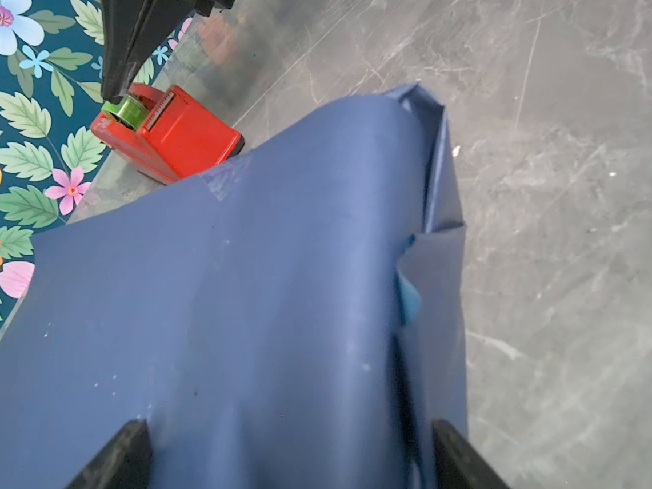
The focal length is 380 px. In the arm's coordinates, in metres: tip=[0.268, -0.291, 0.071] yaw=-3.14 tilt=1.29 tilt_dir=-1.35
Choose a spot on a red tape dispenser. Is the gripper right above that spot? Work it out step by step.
Red tape dispenser: at (158, 128)
Spot straight below the gripper: (287, 445)
Error right in the picture ≈ -0.105 m
Error up in the picture ≈ 0.205 m
Picture right, in the arm's axes = (cos(yaw), sin(yaw)) = (cos(-3.14), sin(-3.14)) = (-1.000, -0.002)
Picture up, in the arm's axes = (-sin(yaw), cos(yaw)) = (0.002, -1.000)
Move = error right · picture right + error up · picture up = -0.105 · (-1.000, -0.002) + 0.205 · (0.002, -1.000) = (0.105, -0.205) m
New position = tip + move = (0.268, -0.291) + (0.105, -0.205) = (0.373, -0.496) m
Distance to move = √(0.105² + (-0.205)²) = 0.230 m
Lined up (within 0.02 m)? 0.230 ≥ 0.02, so no
